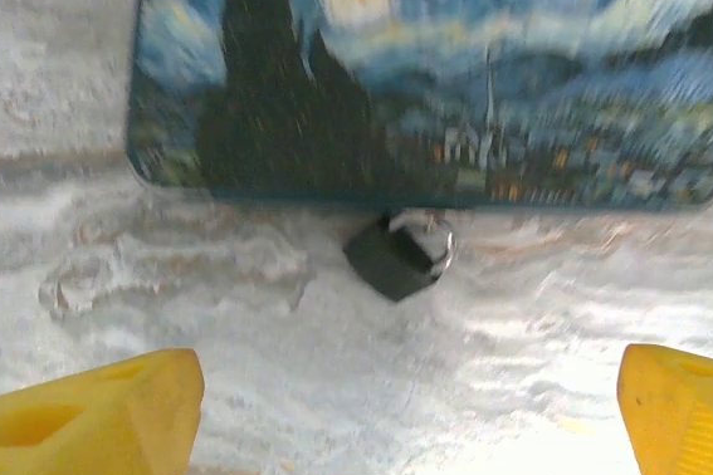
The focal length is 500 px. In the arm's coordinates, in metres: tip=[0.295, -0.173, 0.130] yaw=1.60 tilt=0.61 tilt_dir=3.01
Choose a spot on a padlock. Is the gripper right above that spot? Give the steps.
Padlock: pixel (385, 253)
Going straight down, the gripper lands at: (378, 317)
Error right in the image ≈ 0.002 m
Error up in the image ≈ 0.026 m
Image right, in the arm's axes = (cos(yaw), sin(yaw)) = (cos(1.60), sin(1.60)) = (-0.029, 1.000)
Image up, in the arm's axes = (-sin(yaw), cos(yaw)) = (-1.000, -0.029)
Move = error right × image right + error up × image up = 0.002 × (-0.029, 1.000) + 0.026 × (-1.000, -0.029) = (-0.026, 0.001) m
Goal = tip + move = (0.295, -0.173) + (-0.026, 0.001) = (0.269, -0.172) m
Distance to move = √((-0.026)² + 0.001²) = 0.026 m
Lined up (within 0.02 m)? 0.026 ≥ 0.02, so no
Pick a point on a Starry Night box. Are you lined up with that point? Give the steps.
Starry Night box: pixel (382, 48)
Going straight down, the gripper lands at: (378, 317)
Error right in the image ≈ -0.003 m
Error up in the image ≈ 0.082 m
Image right, in the arm's axes = (cos(yaw), sin(yaw)) = (cos(1.60), sin(1.60)) = (-0.029, 1.000)
Image up, in the arm's axes = (-sin(yaw), cos(yaw)) = (-1.000, -0.029)
Move = error right × image right + error up × image up = -0.003 × (-0.029, 1.000) + 0.082 × (-1.000, -0.029) = (-0.082, -0.005) m
Goal = tip + move = (0.295, -0.173) + (-0.082, -0.005) = (0.213, -0.178) m
Distance to move = √((-0.082)² + (-0.005)²) = 0.082 m
Lined up (within 0.02 m)? 0.082 ≥ 0.02, so no
